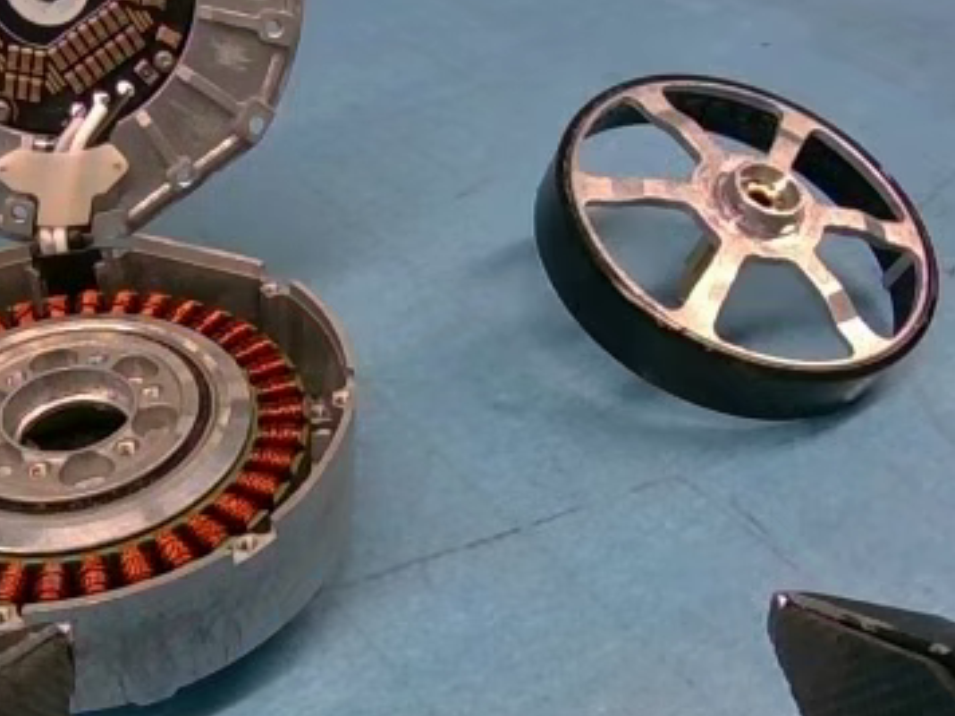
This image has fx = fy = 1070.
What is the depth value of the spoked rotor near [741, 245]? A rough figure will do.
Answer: 21 cm
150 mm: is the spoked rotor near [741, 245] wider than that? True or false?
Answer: false
